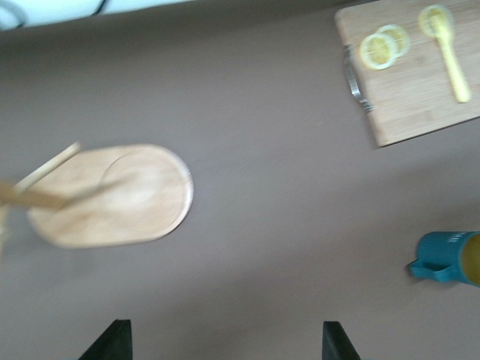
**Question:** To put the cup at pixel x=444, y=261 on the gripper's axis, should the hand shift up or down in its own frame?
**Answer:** down

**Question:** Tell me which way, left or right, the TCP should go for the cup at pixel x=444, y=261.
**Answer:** right

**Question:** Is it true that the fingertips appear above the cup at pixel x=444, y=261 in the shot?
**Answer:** no

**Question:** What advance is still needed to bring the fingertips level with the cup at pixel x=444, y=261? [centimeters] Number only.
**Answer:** 31.3

